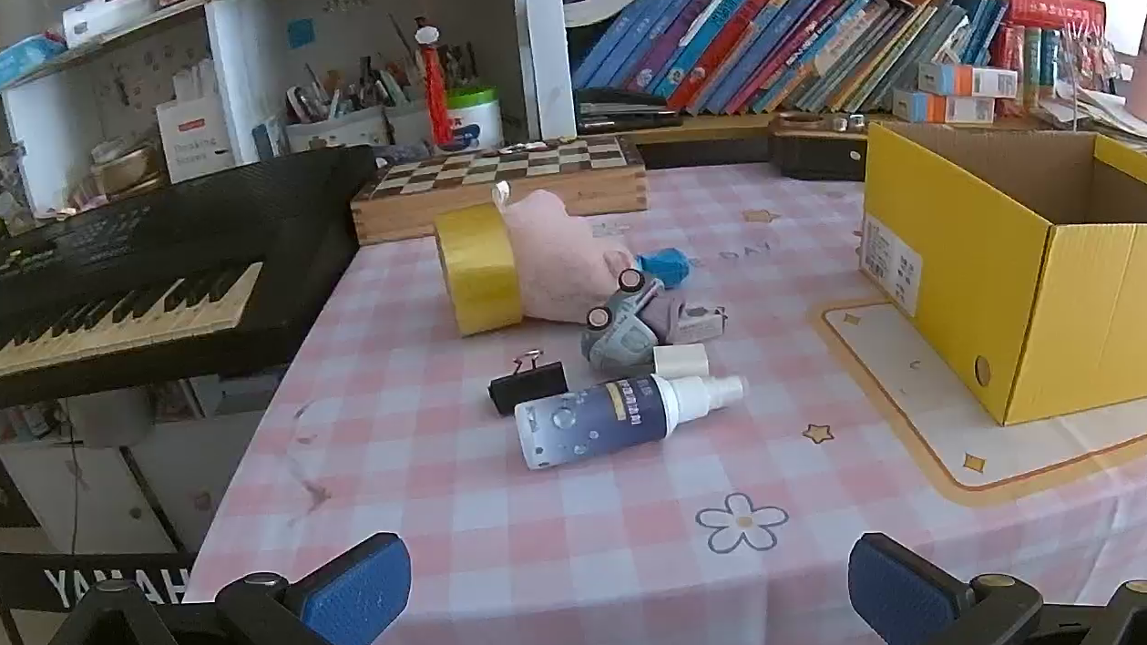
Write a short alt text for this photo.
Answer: Assorted small items lie on a pink checkered tablecloth beside a piano keyboard and an open box.
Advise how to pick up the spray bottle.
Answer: Grip it around its body, avoiding the nozzle.
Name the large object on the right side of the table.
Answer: An open yellow cardboard box
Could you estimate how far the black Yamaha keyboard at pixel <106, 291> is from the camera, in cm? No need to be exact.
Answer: 56 cm
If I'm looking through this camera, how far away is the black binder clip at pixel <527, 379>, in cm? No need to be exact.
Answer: 38 cm
